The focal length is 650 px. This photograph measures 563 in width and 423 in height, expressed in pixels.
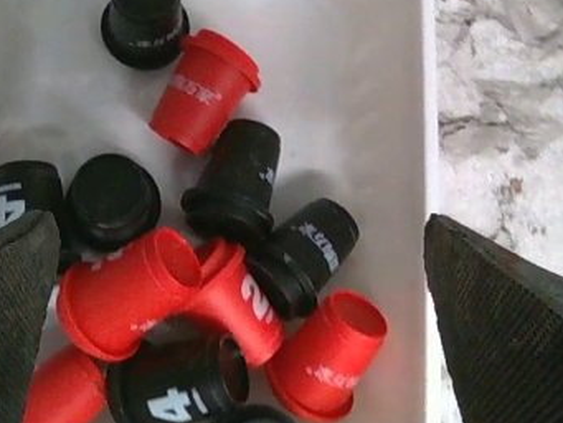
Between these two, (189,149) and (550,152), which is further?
(550,152)

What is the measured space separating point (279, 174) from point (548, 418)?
0.624 ft

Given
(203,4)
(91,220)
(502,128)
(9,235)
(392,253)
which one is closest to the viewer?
(9,235)

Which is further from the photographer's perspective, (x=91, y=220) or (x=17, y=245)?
(x=91, y=220)

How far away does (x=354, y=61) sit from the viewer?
0.28m

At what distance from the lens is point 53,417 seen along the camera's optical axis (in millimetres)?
214

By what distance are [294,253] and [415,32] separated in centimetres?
9.2

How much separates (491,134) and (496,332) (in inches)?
8.52

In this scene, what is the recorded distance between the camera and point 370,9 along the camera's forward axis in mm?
264

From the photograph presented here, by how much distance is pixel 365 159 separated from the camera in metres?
0.27

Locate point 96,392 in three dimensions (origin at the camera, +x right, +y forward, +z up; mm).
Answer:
(-63, 223, -61)

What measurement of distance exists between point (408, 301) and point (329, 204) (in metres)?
0.05

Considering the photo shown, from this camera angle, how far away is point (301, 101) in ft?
0.92

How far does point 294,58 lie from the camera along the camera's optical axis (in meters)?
0.28

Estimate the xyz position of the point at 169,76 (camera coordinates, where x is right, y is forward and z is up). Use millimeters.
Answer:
(-47, 267, 57)

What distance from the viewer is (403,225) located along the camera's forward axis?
23.6cm

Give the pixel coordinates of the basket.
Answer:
(420, 81)

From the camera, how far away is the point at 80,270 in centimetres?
21.6
